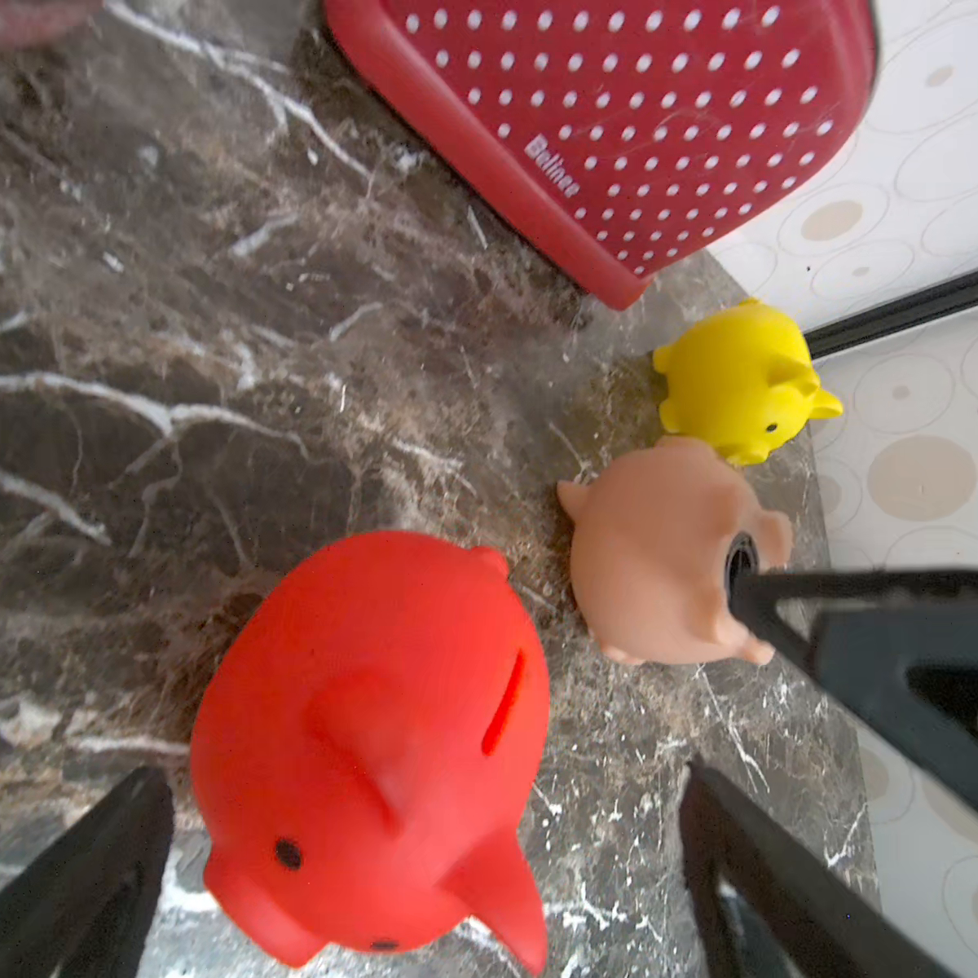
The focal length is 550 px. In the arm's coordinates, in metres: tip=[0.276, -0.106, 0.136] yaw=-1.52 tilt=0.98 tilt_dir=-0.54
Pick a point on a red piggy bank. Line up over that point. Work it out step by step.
Red piggy bank: pixel (368, 735)
Going straight down, the gripper lands at: (300, 763)
Offset right in the picture ≈ 0.010 m
Offset up in the picture ≈ 0.006 m
Picture right, in the arm's axes = (cos(yaw), sin(yaw)) = (cos(-1.52), sin(-1.52)) = (0.051, -0.999)
Picture up, in the arm's axes = (-sin(yaw), cos(yaw)) = (0.999, 0.051)
Move = offset right × picture right + offset up × picture up = 0.010 × (0.051, -0.999) + 0.006 × (0.999, 0.051) = (0.007, -0.010) m
Target = tip + move = (0.276, -0.106) + (0.007, -0.010) = (0.283, -0.116) m
Distance to move = √(0.007² + (-0.010)²) = 0.012 m
Already lined up (within 0.02 m)? 0.012 < 0.02, so yes
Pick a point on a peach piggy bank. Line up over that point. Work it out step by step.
Peach piggy bank: pixel (672, 527)
Going straight down, the gripper lands at: (300, 763)
Offset right in the picture ≈ 0.209 m
Offset up in the picture ≈ 0.084 m
Picture right, in the arm's axes = (cos(yaw), sin(yaw)) = (cos(-1.52), sin(-1.52)) = (0.051, -0.999)
Picture up, in the arm's axes = (-sin(yaw), cos(yaw)) = (0.999, 0.051)
Move = offset right × picture right + offset up × picture up = 0.209 × (0.051, -0.999) + 0.084 × (0.999, 0.051) = (0.095, -0.205) m
Target = tip + move = (0.276, -0.106) + (0.095, -0.205) = (0.371, -0.311) m
Distance to move = √(0.095² + (-0.205)²) = 0.226 m
Already lined up (within 0.02 m)? 0.226 ≥ 0.02, so no
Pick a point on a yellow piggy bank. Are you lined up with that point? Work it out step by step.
Yellow piggy bank: pixel (749, 392)
Going straight down, the gripper lands at: (300, 763)
Offset right in the picture ≈ 0.358 m
Offset up in the picture ≈ 0.202 m
Picture right, in the arm's axes = (cos(yaw), sin(yaw)) = (cos(-1.52), sin(-1.52)) = (0.051, -0.999)
Picture up, in the arm's axes = (-sin(yaw), cos(yaw)) = (0.999, 0.051)
Move = offset right × picture right + offset up × picture up = 0.358 × (0.051, -0.999) + 0.202 × (0.999, 0.051) = (0.220, -0.347) m
Target = tip + move = (0.276, -0.106) + (0.220, -0.347) = (0.496, -0.453) m
Distance to move = √(0.220² + (-0.347)²) = 0.411 m
Lined up (within 0.02 m)? 0.411 ≥ 0.02, so no
